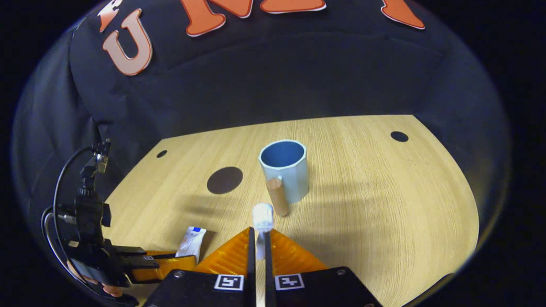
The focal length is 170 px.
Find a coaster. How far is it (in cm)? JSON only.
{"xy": [224, 181], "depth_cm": 39.2}
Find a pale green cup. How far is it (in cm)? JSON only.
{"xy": [285, 171], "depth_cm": 23.1}
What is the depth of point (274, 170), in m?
0.232
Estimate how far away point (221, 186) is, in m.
0.378
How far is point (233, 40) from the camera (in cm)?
34.2
